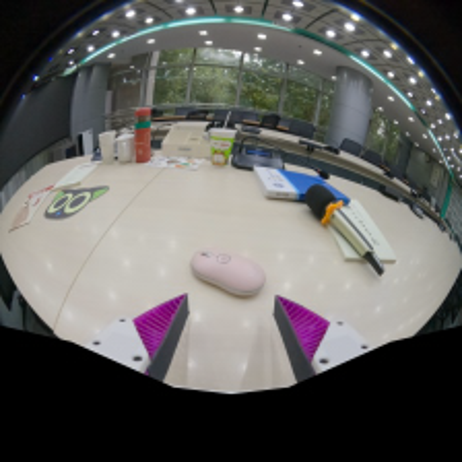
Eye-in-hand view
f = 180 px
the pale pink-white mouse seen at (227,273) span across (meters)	0.05
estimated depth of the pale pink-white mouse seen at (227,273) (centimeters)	23
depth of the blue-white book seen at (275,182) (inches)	20
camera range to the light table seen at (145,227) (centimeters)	31
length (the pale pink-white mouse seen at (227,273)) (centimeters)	10
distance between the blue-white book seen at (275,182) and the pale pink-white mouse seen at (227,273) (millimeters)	355
